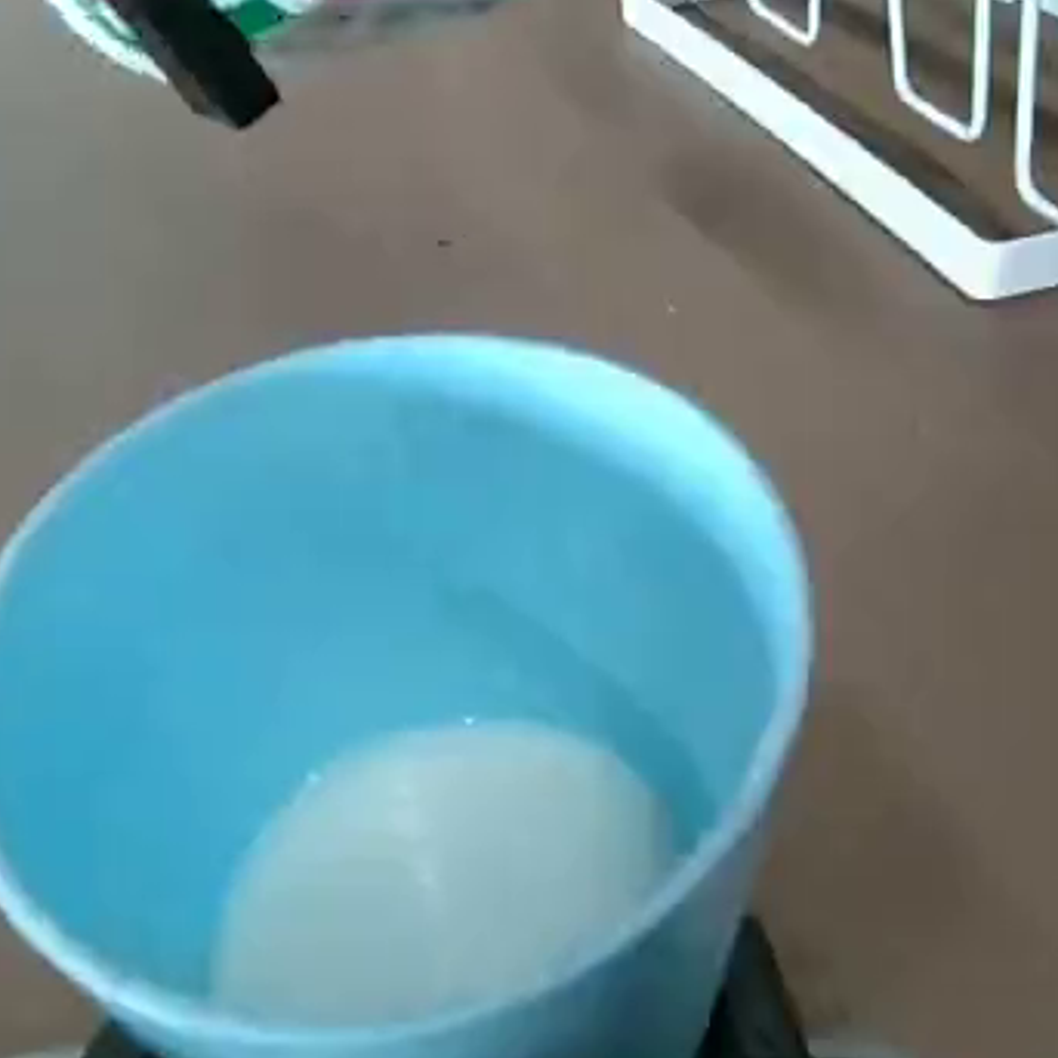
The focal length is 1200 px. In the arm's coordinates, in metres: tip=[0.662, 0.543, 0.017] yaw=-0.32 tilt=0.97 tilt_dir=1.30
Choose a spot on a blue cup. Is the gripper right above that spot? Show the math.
Blue cup: at (384, 596)
Spot straight below the gripper: (475, 957)
Offset right in the picture ≈ -0.008 m
Offset up in the picture ≈ 0.026 m
Picture right, in the arm's axes = (cos(yaw), sin(yaw)) = (cos(-0.32), sin(-0.32)) = (0.949, -0.315)
Picture up, in the arm's axes = (-sin(yaw), cos(yaw)) = (0.315, 0.949)
Move = offset right × picture right + offset up × picture up = -0.008 × (0.949, -0.315) + 0.026 × (0.315, 0.949) = (0.001, 0.027) m
Goal = tip + move = (0.662, 0.543) + (0.001, 0.027) = (0.663, 0.570) m
Length of the move = √(0.001² + 0.027²) = 0.027 m
Lined up (within 0.02 m)? 0.027 ≥ 0.02, so no
